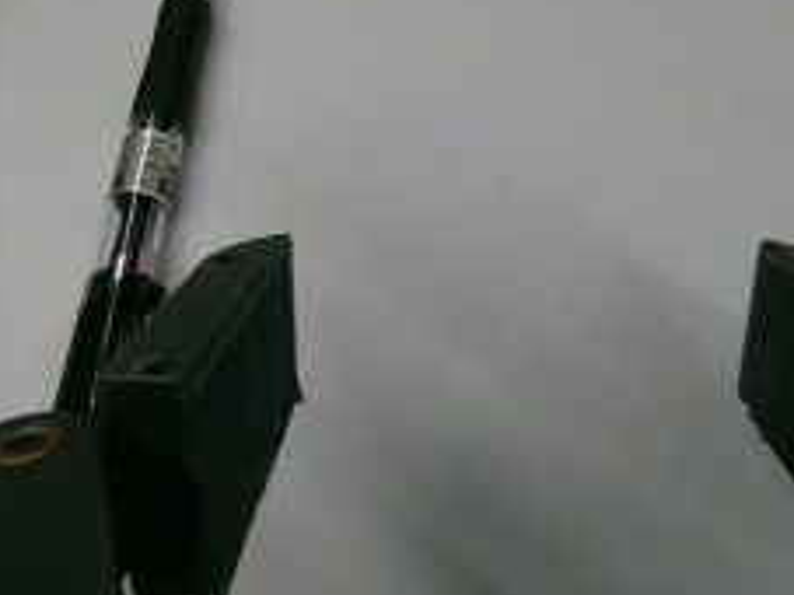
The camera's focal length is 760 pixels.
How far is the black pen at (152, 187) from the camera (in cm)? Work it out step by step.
True span: about 1.2 cm
Edge pixels: (113, 178), (174, 193)
Span in pixels = sqrt((174 - 113)^2 + (193 - 178)^2) = 63 px
Depth = focal length * true span / span in pixels = 760 * 1.2 / 63 = 14.5 cm
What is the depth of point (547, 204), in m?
0.154
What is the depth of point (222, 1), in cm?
18.6
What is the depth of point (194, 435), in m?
0.066
